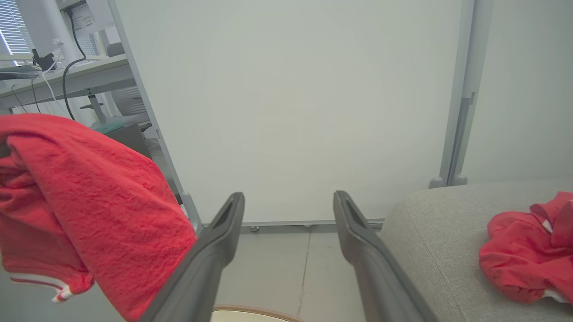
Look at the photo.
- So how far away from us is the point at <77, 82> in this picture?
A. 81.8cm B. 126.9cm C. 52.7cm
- A.
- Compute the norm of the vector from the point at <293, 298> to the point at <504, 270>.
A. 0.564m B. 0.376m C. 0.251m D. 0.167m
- A.
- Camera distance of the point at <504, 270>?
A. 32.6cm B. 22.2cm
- B.
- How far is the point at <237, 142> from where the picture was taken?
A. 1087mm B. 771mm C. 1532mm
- B.
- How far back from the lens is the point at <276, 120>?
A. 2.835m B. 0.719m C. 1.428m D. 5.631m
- B.
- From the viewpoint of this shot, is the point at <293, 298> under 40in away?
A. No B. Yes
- B.
